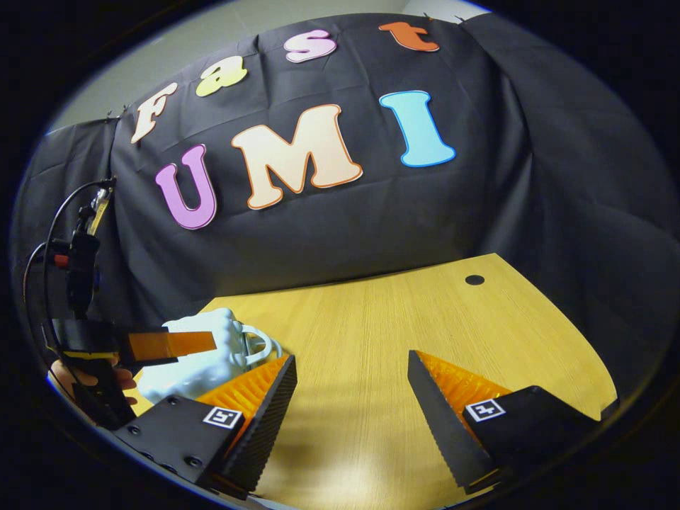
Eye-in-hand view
> Which sits closer to the camera, the point at (191, 263) or the point at (248, 405), in this frame?
[1] the point at (191, 263)
[2] the point at (248, 405)
[2] the point at (248, 405)
> In this picture, how far from the camera is the point at (384, 428)?
[1] 818 mm
[2] 544 mm
[3] 241 mm
[4] 362 mm
[3] 241 mm
> what depth is the point at (263, 163) at
[1] 1905 mm
[2] 634 mm
[3] 3303 mm
[4] 1099 mm
[2] 634 mm
